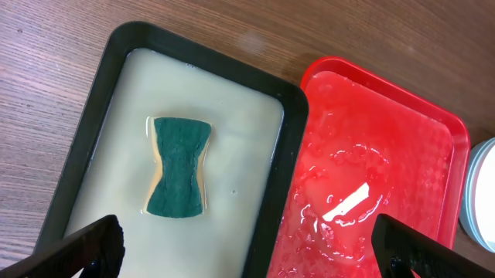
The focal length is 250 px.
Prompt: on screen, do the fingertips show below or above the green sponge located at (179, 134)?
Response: below

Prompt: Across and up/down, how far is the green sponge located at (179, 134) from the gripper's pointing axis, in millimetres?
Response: left: 59 mm, down: 20 mm

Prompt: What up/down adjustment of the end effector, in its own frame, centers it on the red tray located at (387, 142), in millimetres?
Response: down: 79 mm

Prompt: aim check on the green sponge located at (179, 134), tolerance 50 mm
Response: nope

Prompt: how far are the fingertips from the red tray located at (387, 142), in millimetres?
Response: 307 mm

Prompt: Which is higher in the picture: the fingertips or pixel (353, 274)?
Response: the fingertips

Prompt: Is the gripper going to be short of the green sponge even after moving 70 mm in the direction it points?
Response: yep

